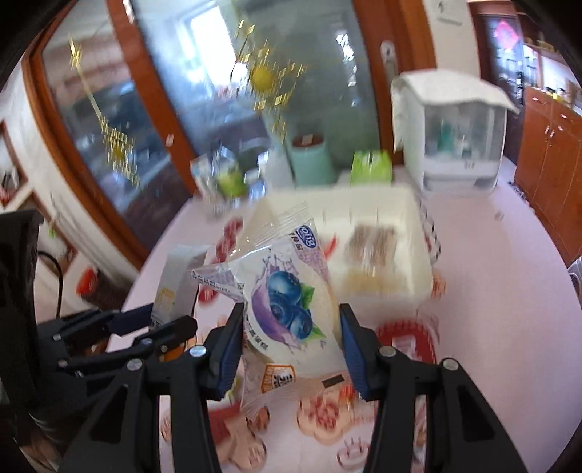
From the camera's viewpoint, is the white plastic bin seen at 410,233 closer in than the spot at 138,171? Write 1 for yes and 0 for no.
1

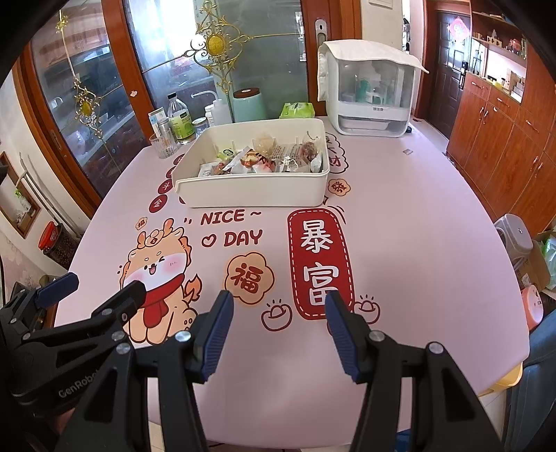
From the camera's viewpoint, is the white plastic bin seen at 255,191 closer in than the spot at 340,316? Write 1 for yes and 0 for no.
0

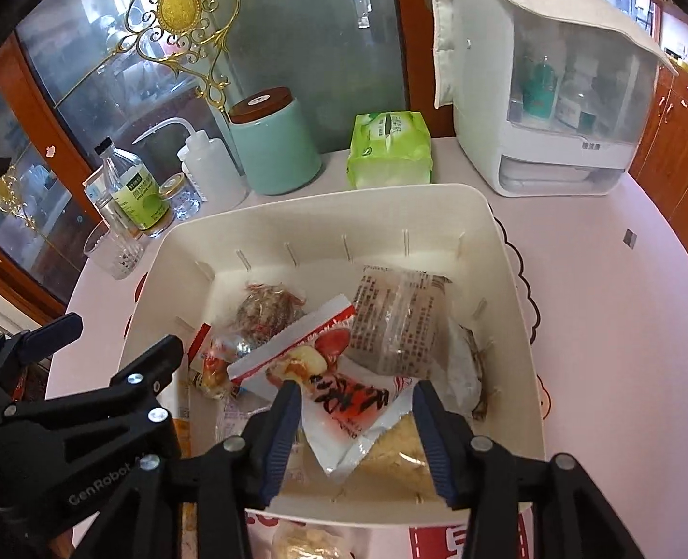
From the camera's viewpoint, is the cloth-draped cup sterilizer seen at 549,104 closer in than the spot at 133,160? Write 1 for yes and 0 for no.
1

